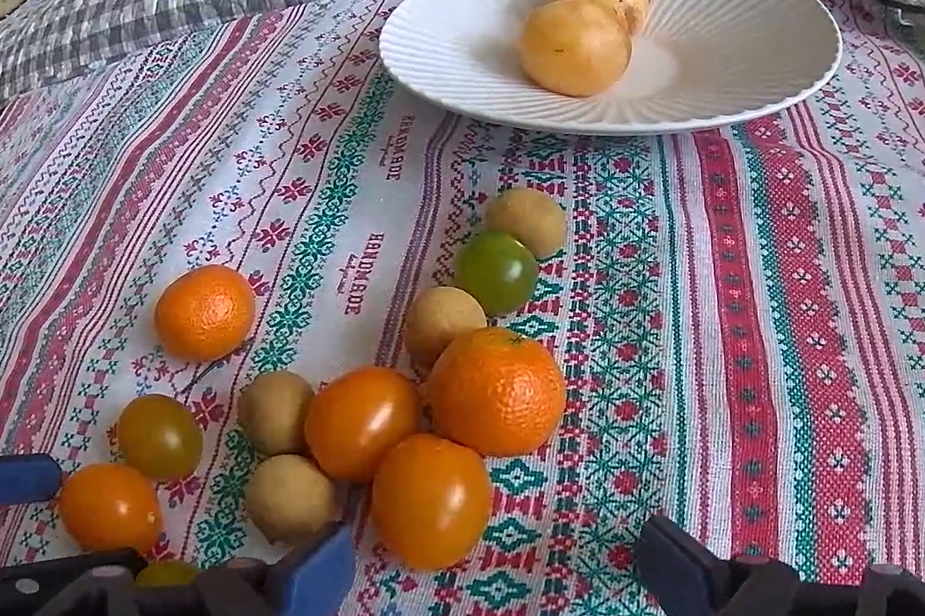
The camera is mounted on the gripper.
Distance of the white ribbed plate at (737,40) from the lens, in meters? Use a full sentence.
The white ribbed plate at (737,40) lies at roughly 0.247 meters from the camera.

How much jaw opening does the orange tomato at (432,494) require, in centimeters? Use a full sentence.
To fit around the orange tomato at (432,494), the fingers should spread 3.1 centimeters.

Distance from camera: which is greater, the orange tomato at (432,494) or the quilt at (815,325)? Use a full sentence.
When the orange tomato at (432,494) and the quilt at (815,325) are compared by camera distance, the farther is the quilt.

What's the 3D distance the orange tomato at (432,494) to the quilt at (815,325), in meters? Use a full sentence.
Between the orange tomato at (432,494) and the quilt at (815,325), the distance is 0.135 meters.

